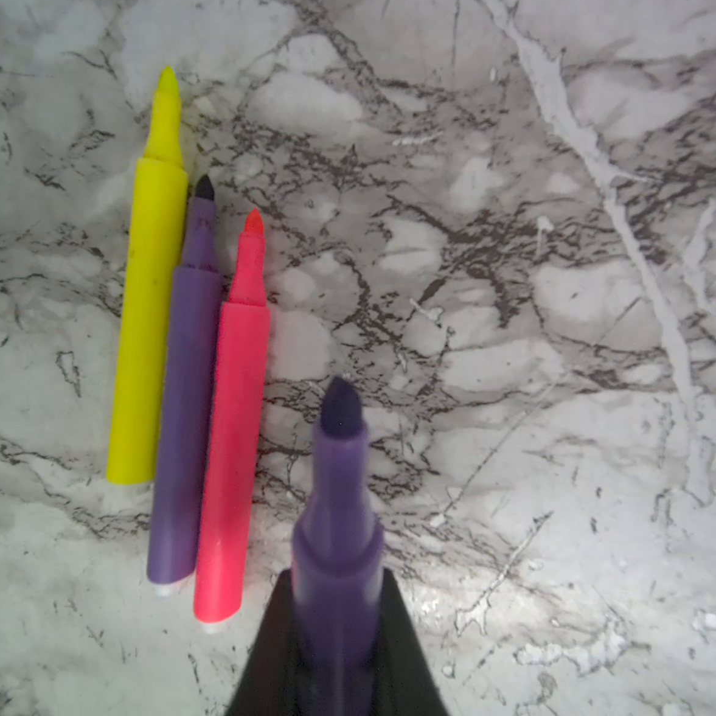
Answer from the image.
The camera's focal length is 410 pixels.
How far must you still advance to be level with the yellow pen, in cm? Answer: about 5.7 centimeters
The yellow pen, left of the hand or right of it? Answer: left
Looking at the wrist camera feed, what's the up/down separation between the yellow pen and the gripper's pointing line, in cm? Answer: up by 4.9 centimeters
